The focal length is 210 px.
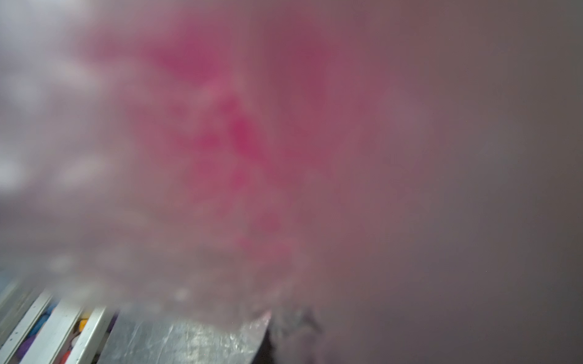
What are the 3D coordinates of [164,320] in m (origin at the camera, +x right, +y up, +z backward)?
(-0.089, -0.090, -0.148)

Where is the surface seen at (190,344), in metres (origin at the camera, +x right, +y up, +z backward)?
(-0.066, -0.100, -0.139)

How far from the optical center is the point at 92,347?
141 mm

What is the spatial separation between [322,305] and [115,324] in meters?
0.160

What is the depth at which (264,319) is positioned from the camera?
0.110 metres

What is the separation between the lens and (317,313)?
0.077 metres

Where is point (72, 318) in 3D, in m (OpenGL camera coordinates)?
(-0.159, -0.093, -0.154)

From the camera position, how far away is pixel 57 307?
0.525ft

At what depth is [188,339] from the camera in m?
0.141

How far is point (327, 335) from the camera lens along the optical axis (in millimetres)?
73

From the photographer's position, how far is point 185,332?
0.143m

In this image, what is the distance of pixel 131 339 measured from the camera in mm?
143

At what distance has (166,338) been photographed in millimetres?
142
